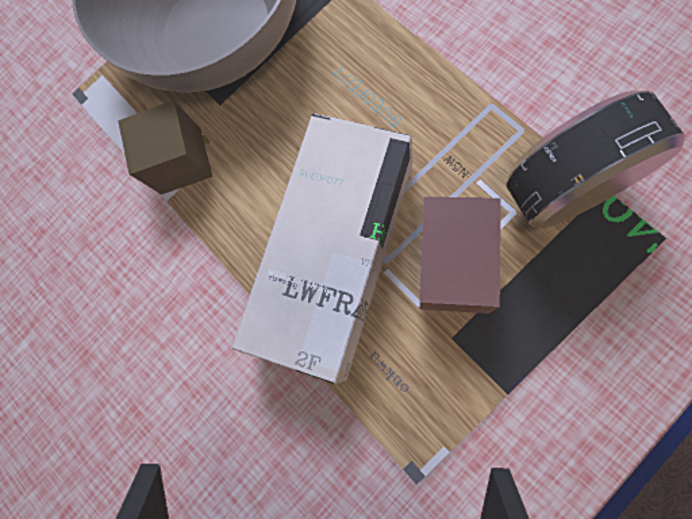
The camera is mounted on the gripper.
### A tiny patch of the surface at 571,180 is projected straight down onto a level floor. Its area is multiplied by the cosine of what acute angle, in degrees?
40 degrees.

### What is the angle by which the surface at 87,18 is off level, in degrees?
85 degrees.

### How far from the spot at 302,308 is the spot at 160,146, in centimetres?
14.4 centimeters.

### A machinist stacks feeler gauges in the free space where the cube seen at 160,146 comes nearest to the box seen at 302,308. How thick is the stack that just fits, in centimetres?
7.2 centimeters.

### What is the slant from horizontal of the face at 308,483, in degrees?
0 degrees.

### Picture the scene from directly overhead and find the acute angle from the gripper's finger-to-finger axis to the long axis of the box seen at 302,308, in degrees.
73 degrees.

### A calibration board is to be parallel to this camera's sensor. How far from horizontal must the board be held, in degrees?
14 degrees.

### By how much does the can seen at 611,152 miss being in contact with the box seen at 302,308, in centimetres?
5.9 centimeters.

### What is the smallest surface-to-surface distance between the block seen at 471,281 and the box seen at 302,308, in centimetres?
1.7 centimeters.

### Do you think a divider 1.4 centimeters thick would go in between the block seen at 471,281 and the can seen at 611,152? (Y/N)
N.

